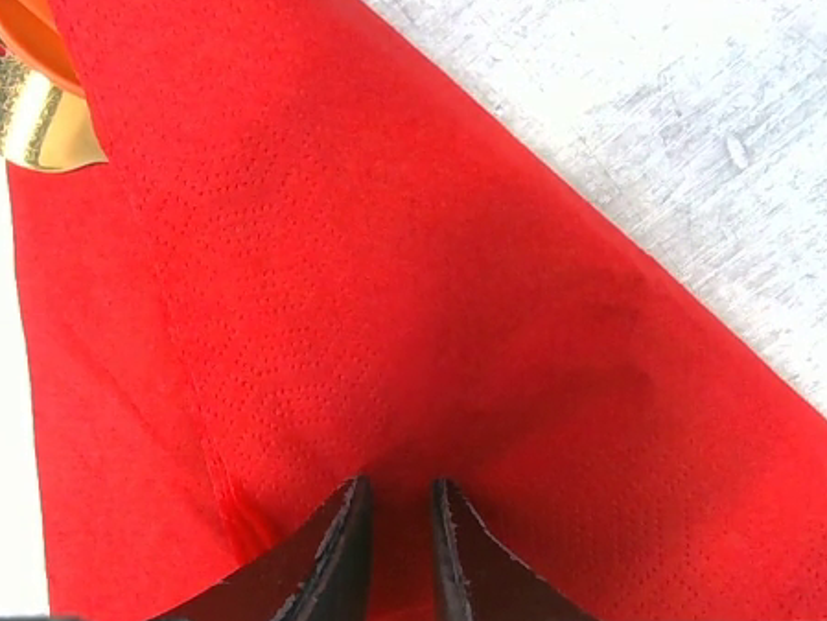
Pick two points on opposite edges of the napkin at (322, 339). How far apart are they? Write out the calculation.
Actual size ≈ 14.3 cm
Opposite edges: (26, 339), (737, 339)
Apparent size = 737 − 26 = 711 px
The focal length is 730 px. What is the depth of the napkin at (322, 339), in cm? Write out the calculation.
Depth = focal length × actual size ÷ apparent size = 730 × 14.3 ÷ 711 = 14.7 cm
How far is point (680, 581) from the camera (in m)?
0.149
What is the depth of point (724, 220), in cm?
14.3
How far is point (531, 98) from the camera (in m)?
0.139
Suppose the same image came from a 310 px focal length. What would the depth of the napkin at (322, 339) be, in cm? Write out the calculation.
Depth = focal length × actual size ÷ apparent size = 310 × 14.3 ÷ 711 = 6.2 cm
